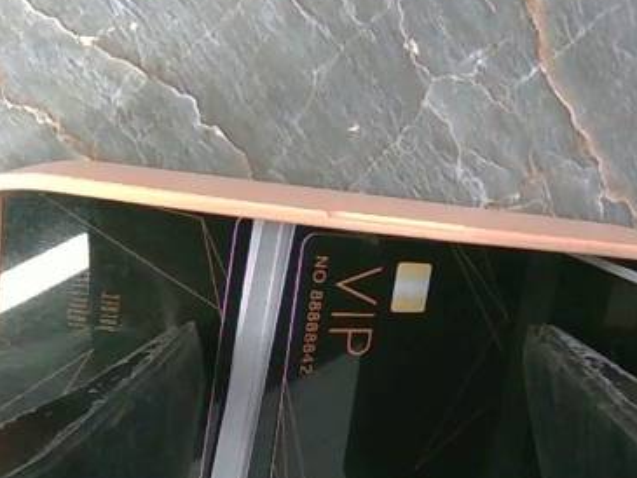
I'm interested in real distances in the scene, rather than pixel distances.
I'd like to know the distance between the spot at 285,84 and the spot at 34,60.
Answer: 5.2 cm
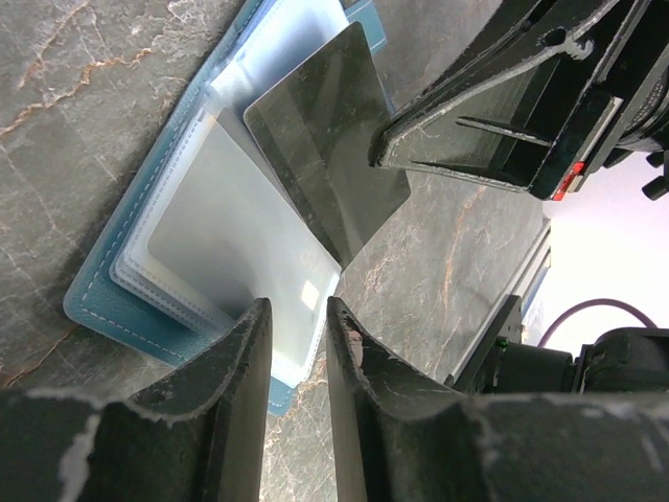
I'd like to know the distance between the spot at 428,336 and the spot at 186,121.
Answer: 23.1 cm
